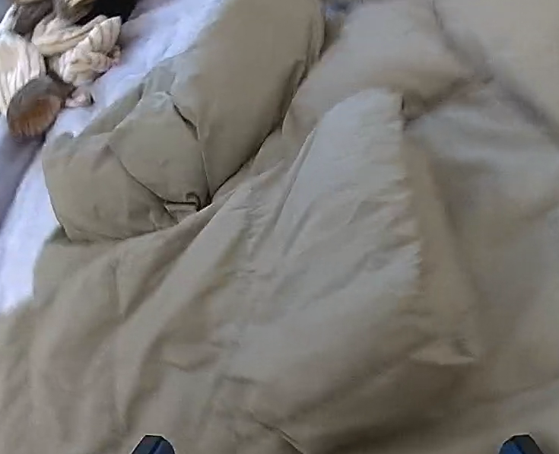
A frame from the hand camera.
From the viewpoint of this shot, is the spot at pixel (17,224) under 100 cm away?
yes
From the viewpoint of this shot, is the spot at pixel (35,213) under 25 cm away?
no
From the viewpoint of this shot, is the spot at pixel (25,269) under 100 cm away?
yes
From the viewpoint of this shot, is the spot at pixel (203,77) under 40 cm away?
yes
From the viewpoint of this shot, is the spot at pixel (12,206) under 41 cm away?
no
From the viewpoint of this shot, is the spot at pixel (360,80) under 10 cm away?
no
